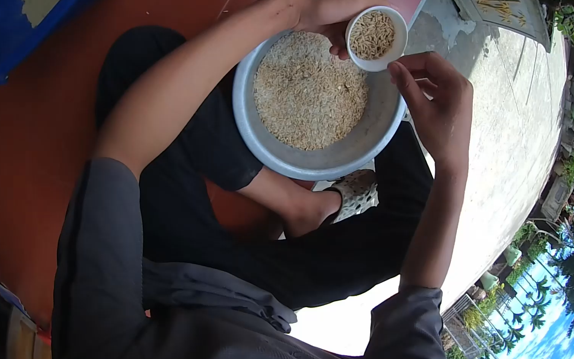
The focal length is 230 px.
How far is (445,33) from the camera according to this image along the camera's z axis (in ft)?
2.198

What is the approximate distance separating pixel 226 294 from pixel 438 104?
16.69 inches

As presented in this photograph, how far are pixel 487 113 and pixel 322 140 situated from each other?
52.07 inches

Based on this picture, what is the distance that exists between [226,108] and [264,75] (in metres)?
0.092

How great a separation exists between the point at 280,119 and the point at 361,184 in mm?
311

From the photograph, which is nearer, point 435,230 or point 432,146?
point 432,146

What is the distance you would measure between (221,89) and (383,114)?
293 mm

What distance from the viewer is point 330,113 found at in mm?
409

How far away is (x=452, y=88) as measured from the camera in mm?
176

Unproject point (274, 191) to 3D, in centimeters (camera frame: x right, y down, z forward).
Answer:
(-2.3, 2.3, 42.8)

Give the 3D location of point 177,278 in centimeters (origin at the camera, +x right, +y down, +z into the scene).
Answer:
(-19.0, 17.2, 34.5)

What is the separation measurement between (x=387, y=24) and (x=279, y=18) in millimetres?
132

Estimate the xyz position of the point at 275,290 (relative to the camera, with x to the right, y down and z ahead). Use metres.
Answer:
(-0.026, 0.223, 0.434)

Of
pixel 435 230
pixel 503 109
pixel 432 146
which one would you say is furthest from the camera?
pixel 503 109

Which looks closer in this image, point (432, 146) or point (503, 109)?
point (432, 146)

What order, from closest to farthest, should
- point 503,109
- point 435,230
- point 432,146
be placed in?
point 432,146 → point 435,230 → point 503,109

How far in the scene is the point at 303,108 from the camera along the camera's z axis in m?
0.389

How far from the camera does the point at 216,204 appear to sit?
0.460 m

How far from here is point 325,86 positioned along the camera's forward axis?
0.380m

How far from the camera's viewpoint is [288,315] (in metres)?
0.441

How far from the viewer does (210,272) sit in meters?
0.380

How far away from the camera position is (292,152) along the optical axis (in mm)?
420
